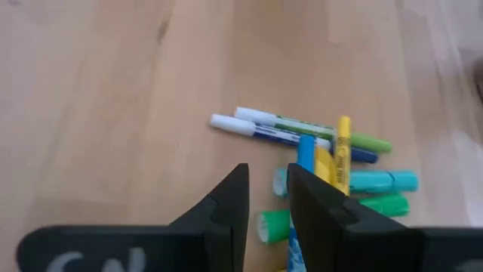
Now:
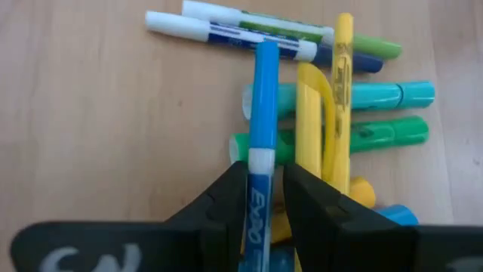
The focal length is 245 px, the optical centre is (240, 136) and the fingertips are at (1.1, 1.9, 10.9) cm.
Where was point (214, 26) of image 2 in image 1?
[258, 126]
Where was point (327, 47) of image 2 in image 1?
[333, 142]
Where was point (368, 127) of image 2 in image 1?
[363, 203]
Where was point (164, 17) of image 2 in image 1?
[224, 118]
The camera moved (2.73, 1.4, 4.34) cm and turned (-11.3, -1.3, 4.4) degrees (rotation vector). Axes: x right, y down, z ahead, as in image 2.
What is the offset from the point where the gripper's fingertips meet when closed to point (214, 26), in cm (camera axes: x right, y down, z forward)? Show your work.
Same point in image 1: (258, 126)
Lens distortion: small
With the camera's turn undone = (258, 126) rotated by (11.3, 1.3, -4.4) degrees = (261, 75)
Shift in y = 75 - 26 = 49 px
Pixels from centre = 75 - 136 = -61 px
Depth = (focal length × move down - pixels from centre × move ahead) / shift = (245 × 1.4 - (-61) × 4.34) / 49 = (343 - (-264.74)) / 49 = 607.74 / 49 = 12.4 cm
Right of the camera = (x - centre x) × depth / focal length = (214 - 240) × 12.4 / 245 = -1.3 cm
Down from the camera = (y - centre y) × depth / focal length = (26 - 136) × 12.4 / 245 = -5.6 cm
From the fingertips = (right, down, depth) - fingertips = (-1.3, -5.6, 12.4) - (1.1, 1.9, 10.9) = (-2.4, -7.5, 1.5) cm
If I closed now, would that point be between the fingertips? no
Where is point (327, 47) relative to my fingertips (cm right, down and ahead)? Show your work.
Same point in image 1: (333, 142)
Lens distortion: small
With the camera's turn undone = (333, 142) rotated by (11.3, 1.3, -4.4) degrees = (339, 85)
Shift in y = 85 - 47 = 38 px
Pixels from centre = 85 - 136 = -51 px
Depth = (focal length × move down - pixels from centre × move ahead) / shift = (245 × 1.4 - (-51) × 4.34) / 38 = (343 - (-221.34)) / 38 = 564.34 / 38 = 14.9 cm
Right of the camera = (x - centre x) × depth / focal length = (327 - 240) × 14.9 / 245 = 5.3 cm
Down from the camera = (y - centre y) × depth / focal length = (47 - 136) × 14.9 / 245 = -5.4 cm
From the fingertips = (right, down, depth) - fingertips = (5.3, -5.4, 14.9) - (1.1, 1.9, 10.9) = (4.2, -7.3, 4.0) cm
If I closed now, would that point be between the fingertips? no
